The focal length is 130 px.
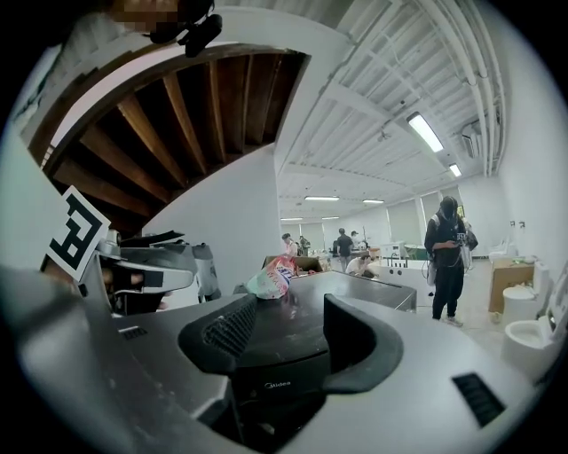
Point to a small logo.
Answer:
(275, 385)

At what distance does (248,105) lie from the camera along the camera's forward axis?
1.06 metres

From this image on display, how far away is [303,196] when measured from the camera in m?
4.29

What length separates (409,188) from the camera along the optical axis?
3820 millimetres

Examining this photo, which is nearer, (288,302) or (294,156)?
(288,302)

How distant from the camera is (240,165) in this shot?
5.624ft

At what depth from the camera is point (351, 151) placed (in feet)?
7.34

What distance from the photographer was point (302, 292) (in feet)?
1.97

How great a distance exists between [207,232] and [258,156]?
4.255 ft

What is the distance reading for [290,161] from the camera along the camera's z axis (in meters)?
2.58

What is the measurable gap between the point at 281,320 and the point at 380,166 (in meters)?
3.74

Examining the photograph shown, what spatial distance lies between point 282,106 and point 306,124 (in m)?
0.36

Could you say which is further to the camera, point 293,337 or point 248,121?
point 248,121

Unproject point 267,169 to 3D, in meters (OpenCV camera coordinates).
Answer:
(-0.285, -0.858, 1.895)

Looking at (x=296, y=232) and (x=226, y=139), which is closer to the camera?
(x=226, y=139)

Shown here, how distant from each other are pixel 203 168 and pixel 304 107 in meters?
1.32

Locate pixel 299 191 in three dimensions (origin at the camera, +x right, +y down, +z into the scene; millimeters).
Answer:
(398, -1110, 4103)

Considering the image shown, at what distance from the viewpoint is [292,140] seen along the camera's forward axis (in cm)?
165.7
